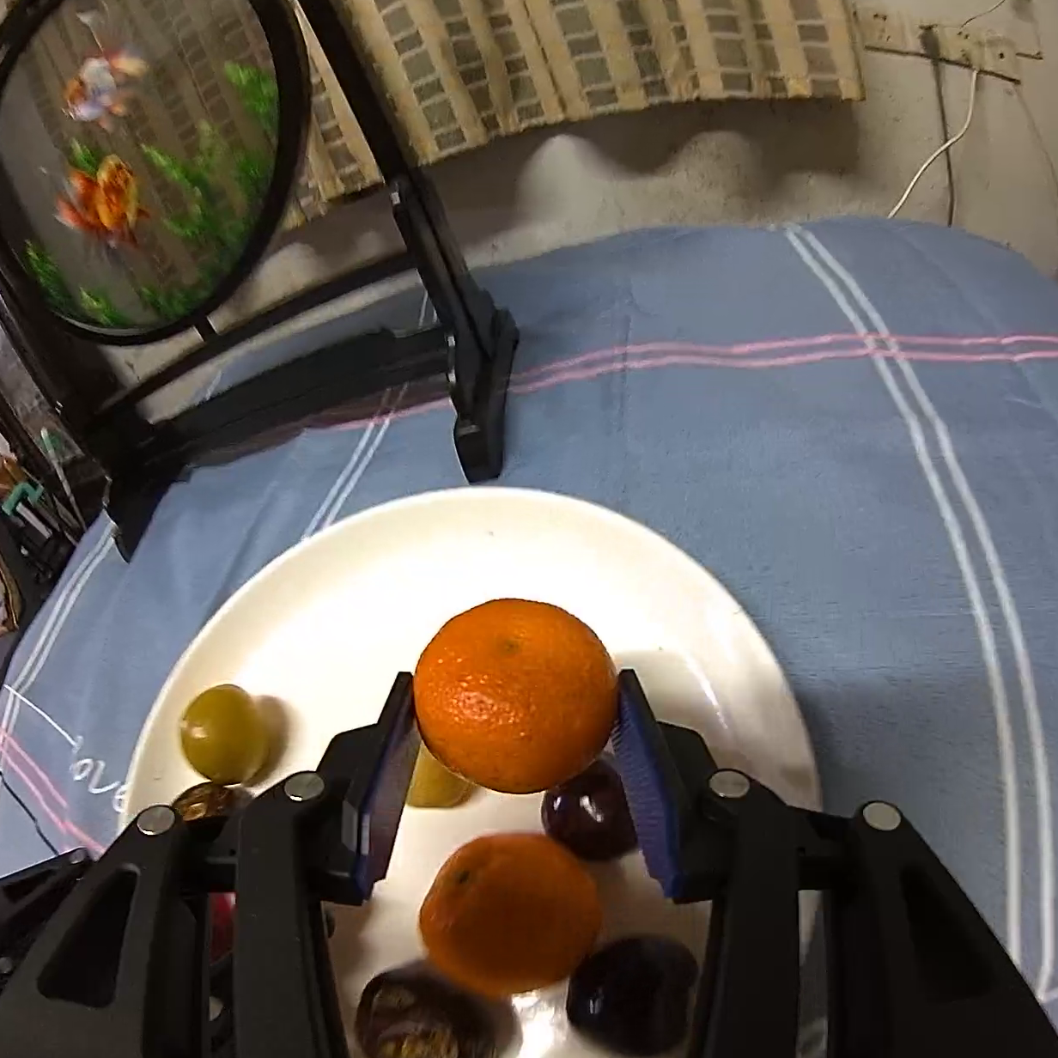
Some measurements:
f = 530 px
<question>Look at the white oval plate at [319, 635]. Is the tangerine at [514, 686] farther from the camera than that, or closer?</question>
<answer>closer</answer>
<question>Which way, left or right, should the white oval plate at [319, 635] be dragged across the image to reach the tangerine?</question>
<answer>right</answer>
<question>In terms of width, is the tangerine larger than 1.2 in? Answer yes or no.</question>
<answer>Yes</answer>
